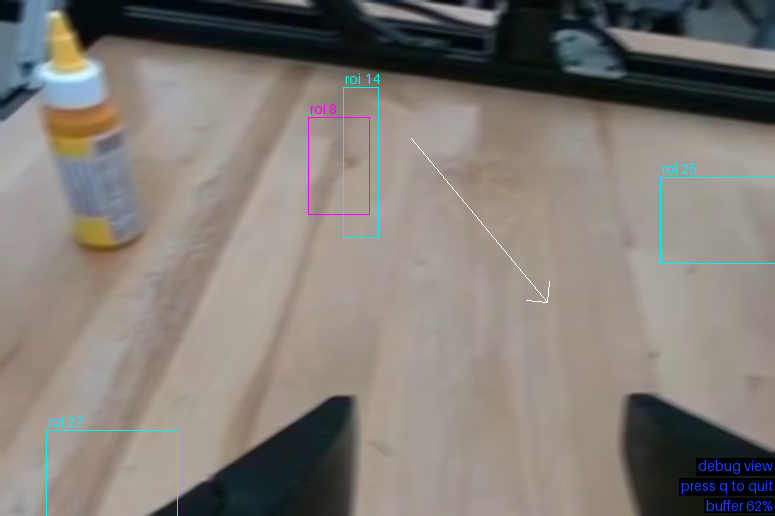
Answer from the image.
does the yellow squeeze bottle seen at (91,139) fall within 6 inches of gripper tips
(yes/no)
No

